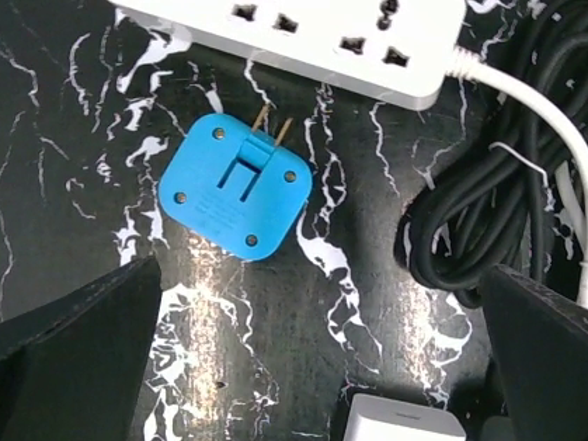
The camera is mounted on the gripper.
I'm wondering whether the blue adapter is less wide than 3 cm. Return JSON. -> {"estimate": false}
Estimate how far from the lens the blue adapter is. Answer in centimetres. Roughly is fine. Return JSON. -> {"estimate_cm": 26}
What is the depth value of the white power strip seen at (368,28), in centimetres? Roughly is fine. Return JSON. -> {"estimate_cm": 23}
